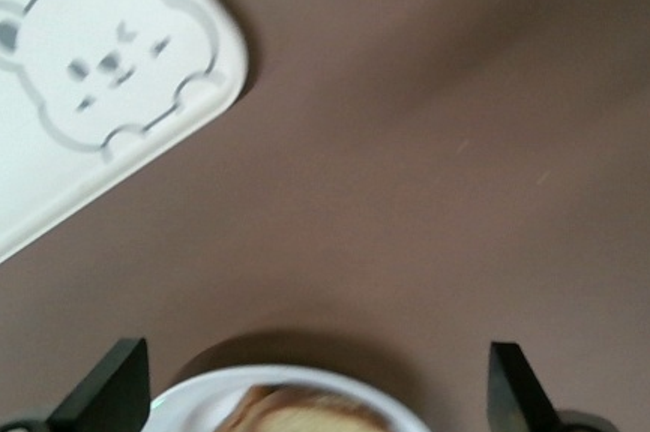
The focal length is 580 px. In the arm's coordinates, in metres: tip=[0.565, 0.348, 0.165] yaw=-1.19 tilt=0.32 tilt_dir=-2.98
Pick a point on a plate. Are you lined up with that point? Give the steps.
Plate: pixel (179, 426)
Going straight down, the gripper lands at: (361, 124)
Offset right in the picture ≈ -0.130 m
Offset up in the picture ≈ -0.227 m
Picture right, in the arm's axes = (cos(yaw), sin(yaw)) = (cos(-1.19), sin(-1.19)) = (0.372, -0.928)
Picture up, in the arm's axes = (-sin(yaw), cos(yaw)) = (0.928, 0.372)
Move = offset right * picture right + offset up * picture up = -0.130 * (0.372, -0.928) + (-0.227) * (0.928, 0.372) = (-0.259, 0.036) m
Goal = tip + move = (0.565, 0.348) + (-0.259, 0.036) = (0.306, 0.384) m
Distance to move = sqrt((-0.259)^2 + 0.036^2) = 0.261 m
Lined up (within 0.02 m)? 0.261 >= 0.02, so no
